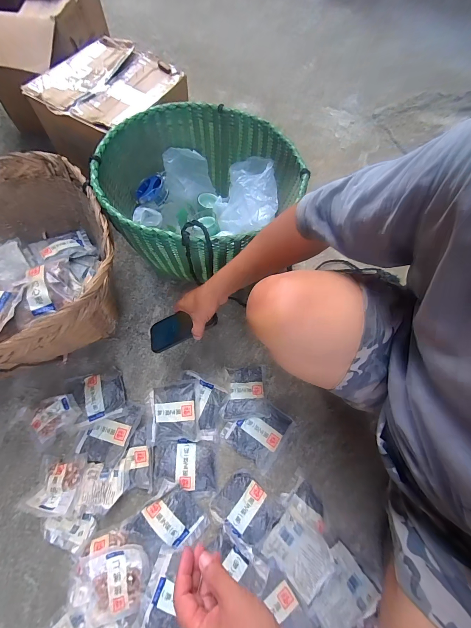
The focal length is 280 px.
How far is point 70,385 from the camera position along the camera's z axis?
697 mm

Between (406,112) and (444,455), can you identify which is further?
(406,112)

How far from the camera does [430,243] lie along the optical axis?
260mm

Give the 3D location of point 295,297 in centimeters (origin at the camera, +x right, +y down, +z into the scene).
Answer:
(8.0, -2.2, 36.7)

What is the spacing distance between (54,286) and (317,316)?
0.590 m

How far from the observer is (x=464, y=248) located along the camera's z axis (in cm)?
23.1

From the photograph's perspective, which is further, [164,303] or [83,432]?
[164,303]

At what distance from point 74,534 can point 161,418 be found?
0.885ft

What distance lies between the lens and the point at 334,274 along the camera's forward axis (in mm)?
406

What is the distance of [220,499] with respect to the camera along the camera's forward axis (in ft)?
2.019

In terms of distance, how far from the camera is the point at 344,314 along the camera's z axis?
1.218 ft

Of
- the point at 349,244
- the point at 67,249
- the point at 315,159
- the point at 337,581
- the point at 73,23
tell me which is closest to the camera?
the point at 349,244

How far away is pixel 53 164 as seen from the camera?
0.650 meters

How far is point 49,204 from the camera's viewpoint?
723mm

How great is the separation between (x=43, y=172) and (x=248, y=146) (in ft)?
1.725

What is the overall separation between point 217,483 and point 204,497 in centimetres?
3.8

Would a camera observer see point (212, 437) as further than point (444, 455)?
Yes

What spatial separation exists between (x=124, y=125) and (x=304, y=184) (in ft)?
1.526

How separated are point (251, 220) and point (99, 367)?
1.826ft

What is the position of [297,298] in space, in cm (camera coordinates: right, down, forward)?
(8.2, -2.1, 36.7)

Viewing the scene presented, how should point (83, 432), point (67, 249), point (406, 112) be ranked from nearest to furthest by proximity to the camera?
1. point (83, 432)
2. point (67, 249)
3. point (406, 112)

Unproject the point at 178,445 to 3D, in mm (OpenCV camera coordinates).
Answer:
(-135, 310, 654)

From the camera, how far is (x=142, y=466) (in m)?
0.615
